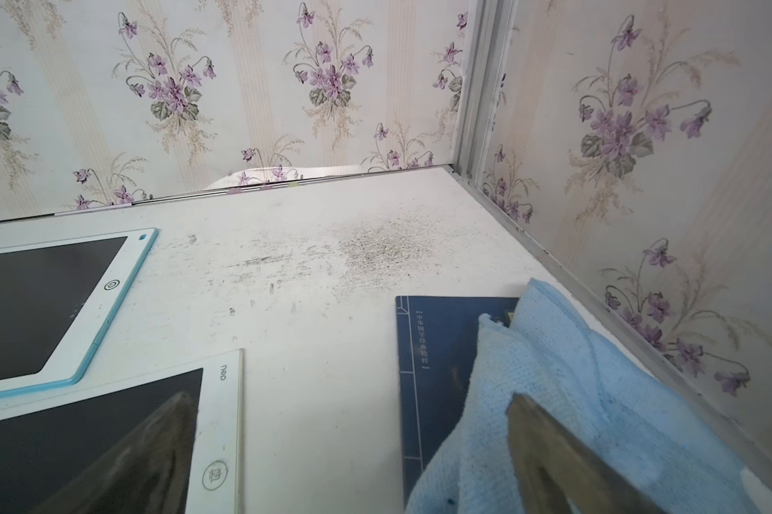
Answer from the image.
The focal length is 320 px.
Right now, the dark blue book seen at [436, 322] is 17.2 centimetres from the gripper tips.
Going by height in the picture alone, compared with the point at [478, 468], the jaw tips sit higher.
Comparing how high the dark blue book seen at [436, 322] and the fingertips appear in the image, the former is higher.
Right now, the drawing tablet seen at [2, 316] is 35.7 centimetres from the gripper tips.
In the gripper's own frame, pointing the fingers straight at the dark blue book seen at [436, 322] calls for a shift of 7.2 centimetres right and 8.3 centimetres down.
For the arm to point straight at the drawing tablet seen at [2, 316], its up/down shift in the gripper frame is 10.0 centimetres down.
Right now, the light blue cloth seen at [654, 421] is 20.0 centimetres from the gripper tips.
